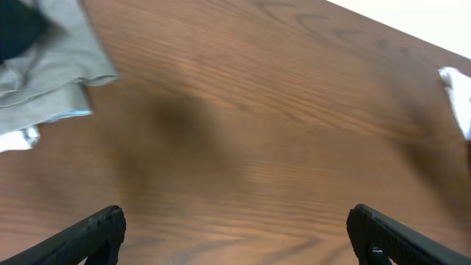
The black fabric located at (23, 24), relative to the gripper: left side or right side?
Left.

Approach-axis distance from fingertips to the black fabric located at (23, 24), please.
17.3 cm.

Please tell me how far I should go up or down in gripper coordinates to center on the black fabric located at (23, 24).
6.6 cm up.

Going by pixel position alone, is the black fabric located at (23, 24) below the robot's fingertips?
No.

